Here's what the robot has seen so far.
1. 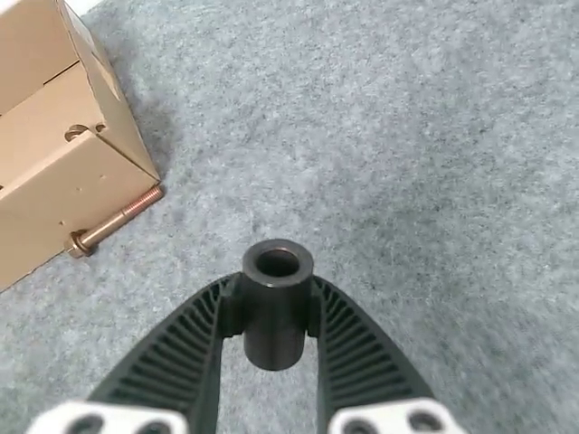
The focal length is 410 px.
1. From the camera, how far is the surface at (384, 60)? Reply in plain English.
Depth: 28.3 cm.
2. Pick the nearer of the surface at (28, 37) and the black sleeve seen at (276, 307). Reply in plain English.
The black sleeve seen at (276, 307), it seems.
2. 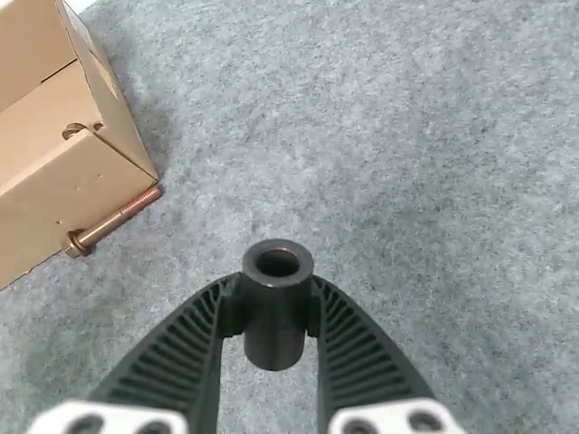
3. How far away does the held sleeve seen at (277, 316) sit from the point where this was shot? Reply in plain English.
Roughly 11.3 cm.
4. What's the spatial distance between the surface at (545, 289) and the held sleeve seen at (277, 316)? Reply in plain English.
~15.2 cm
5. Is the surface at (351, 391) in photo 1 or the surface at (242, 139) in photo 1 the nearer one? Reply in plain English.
The surface at (351, 391) in photo 1.
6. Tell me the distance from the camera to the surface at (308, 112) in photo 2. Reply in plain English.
About 28.1 cm from the camera.
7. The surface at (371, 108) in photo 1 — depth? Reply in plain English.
Roughly 27.0 cm from the viewpoint.
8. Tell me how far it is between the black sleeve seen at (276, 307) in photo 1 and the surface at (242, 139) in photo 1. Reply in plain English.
Straight line: 20.0 cm.
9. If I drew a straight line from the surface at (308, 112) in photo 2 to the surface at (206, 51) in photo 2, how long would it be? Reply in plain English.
I get 11.7 cm.
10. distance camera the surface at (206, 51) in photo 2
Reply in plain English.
The surface at (206, 51) in photo 2 sits about 33.5 cm away.
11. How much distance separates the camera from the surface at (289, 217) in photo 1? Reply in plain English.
Close to 25.6 cm.
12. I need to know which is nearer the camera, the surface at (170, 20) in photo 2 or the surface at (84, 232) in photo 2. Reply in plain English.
The surface at (84, 232) in photo 2 sits closer.
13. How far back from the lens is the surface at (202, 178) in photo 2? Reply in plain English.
Somewhere near 28.6 cm.
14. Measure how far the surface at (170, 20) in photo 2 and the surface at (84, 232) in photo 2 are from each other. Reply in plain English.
Just about 20.5 cm.
